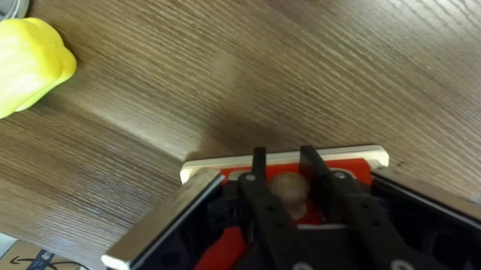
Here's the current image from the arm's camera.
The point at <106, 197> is 0 centimeters above the table.
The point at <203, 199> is 9 centimeters above the table.
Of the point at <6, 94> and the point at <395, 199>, the point at <6, 94> is lower.
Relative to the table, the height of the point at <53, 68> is 3 centimeters.
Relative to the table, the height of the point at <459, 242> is 10 centimeters.
